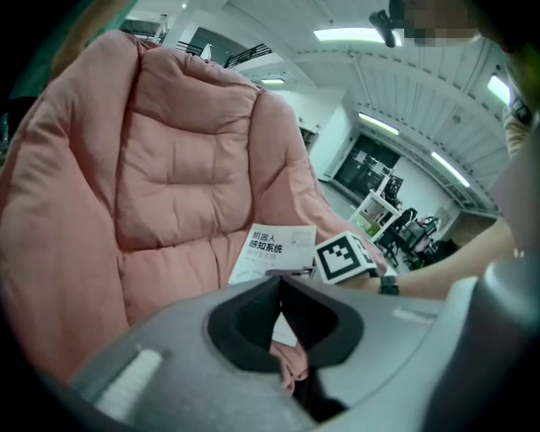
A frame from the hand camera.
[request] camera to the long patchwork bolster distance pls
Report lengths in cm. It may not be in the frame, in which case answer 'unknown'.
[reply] unknown
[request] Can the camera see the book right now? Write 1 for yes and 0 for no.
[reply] 1
